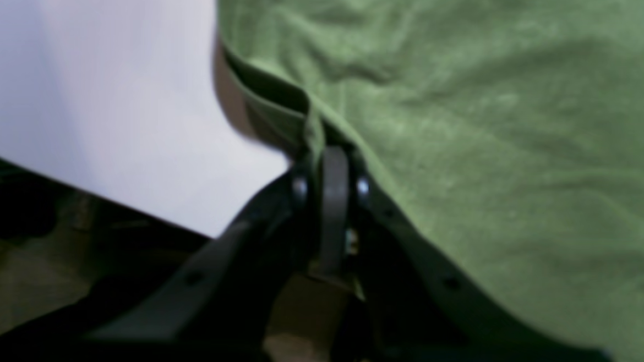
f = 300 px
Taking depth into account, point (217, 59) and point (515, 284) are 16.9 centimeters apart.
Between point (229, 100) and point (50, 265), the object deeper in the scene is point (50, 265).
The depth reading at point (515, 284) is 14.3 centimeters.
